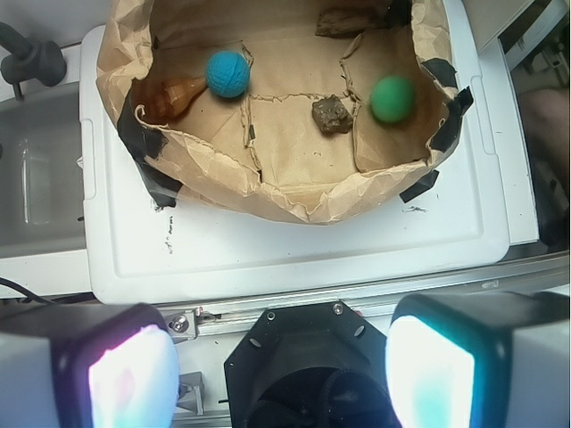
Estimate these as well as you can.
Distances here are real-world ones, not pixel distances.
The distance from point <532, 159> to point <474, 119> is 7.9 centimetres.
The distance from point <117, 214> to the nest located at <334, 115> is 22.9 centimetres.
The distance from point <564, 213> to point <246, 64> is 35.9 centimetres.
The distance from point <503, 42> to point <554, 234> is 21.3 centimetres.
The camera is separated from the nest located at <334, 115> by 26.5 centimetres.
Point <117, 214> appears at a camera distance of 28.7 centimetres.
